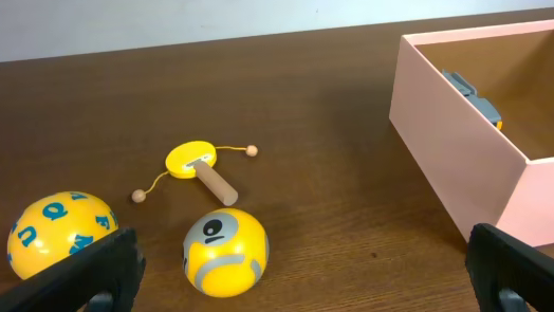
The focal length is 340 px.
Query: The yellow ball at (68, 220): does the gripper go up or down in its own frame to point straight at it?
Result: To aim directly at the yellow ball at (68, 220), the end effector must shift, in its own frame, down.
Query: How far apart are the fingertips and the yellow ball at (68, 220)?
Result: The gap from the gripper tips to the yellow ball at (68, 220) is around 20.5 cm.
